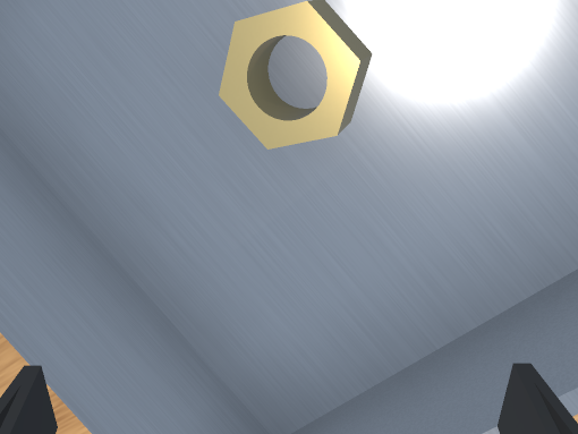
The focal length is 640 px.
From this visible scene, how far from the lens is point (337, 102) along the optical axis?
18.6 cm

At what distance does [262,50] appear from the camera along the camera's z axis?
195mm

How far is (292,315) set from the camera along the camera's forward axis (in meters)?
0.237

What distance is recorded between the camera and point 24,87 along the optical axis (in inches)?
9.38

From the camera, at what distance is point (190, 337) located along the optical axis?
0.254 m

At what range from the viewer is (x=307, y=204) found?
0.221 metres

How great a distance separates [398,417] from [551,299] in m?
0.059

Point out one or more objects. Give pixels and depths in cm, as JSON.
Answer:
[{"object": "nut", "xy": [258, 91], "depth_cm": 20.0}, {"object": "bin", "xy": [285, 257], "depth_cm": 23.0}]

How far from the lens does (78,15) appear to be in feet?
0.729

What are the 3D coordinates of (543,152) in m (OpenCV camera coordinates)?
(0.075, -0.019, 0.194)

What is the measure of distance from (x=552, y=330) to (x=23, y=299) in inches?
6.41

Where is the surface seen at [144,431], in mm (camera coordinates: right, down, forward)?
(-49, 72, 212)

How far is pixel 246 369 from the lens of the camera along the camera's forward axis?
25.2 centimetres

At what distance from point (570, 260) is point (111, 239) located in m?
0.164
